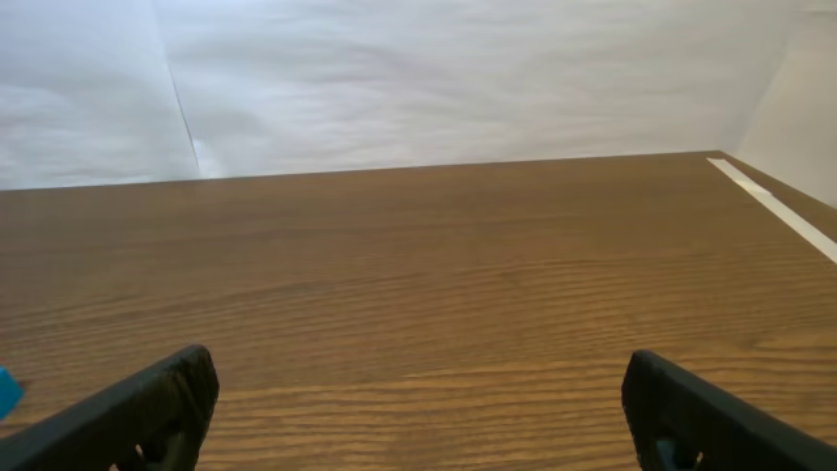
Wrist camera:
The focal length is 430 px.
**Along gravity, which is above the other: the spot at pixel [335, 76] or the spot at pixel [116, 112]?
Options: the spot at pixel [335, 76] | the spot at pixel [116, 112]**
the spot at pixel [335, 76]

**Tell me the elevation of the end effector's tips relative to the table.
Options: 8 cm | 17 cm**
17 cm

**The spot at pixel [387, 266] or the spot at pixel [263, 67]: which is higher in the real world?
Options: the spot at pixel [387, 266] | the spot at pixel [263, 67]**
the spot at pixel [263, 67]

